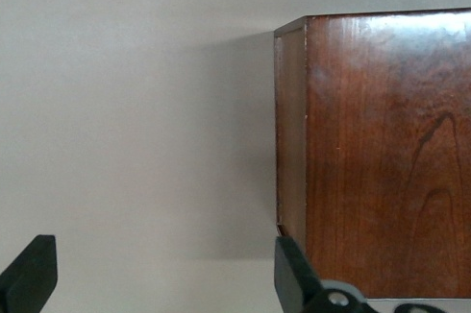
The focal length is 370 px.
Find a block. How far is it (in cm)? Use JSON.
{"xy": [384, 92], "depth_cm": 41.5}
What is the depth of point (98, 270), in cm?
70.2
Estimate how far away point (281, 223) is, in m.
0.621
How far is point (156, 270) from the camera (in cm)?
69.4
